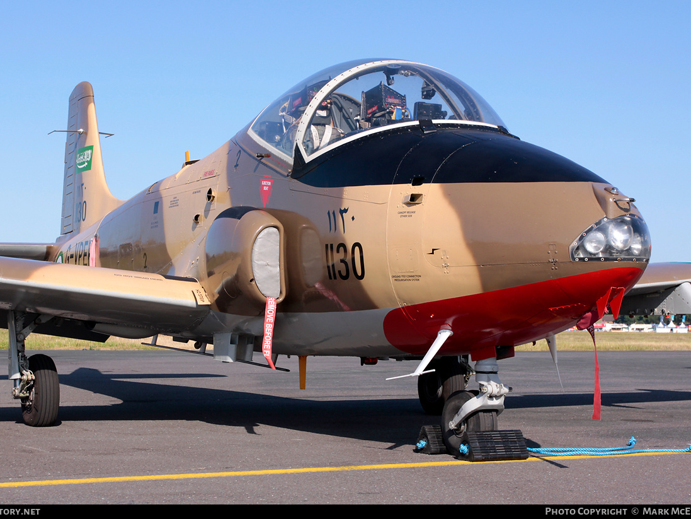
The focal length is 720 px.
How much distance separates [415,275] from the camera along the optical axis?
566 cm

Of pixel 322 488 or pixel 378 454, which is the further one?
pixel 378 454

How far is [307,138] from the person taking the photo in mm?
7025

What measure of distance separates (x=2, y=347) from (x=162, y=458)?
27.8 m

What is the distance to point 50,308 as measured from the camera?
788cm

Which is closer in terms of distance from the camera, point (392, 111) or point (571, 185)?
point (571, 185)

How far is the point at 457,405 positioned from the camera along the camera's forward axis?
20.3 feet

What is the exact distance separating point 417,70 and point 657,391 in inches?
360

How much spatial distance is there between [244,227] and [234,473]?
2453 mm

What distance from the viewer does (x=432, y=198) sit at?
18.4 ft

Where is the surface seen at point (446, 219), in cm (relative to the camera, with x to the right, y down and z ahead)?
(76, -30, 548)

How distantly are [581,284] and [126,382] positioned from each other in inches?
474

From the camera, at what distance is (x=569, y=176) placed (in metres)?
5.32

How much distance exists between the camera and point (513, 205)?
5236 mm

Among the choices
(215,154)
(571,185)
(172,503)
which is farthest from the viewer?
(215,154)

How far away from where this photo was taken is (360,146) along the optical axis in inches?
256

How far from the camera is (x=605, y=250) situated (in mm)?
5025

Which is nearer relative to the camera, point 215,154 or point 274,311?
point 274,311

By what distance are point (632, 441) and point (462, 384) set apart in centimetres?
303

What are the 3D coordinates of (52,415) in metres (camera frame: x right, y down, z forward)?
(-3.39, 1.80, 8.37)

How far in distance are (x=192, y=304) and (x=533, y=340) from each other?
349 cm

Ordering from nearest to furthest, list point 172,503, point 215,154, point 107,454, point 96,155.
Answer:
point 172,503 < point 107,454 < point 215,154 < point 96,155

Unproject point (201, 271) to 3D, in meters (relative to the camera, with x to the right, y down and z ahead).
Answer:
(-1.58, 0.13, 7.90)
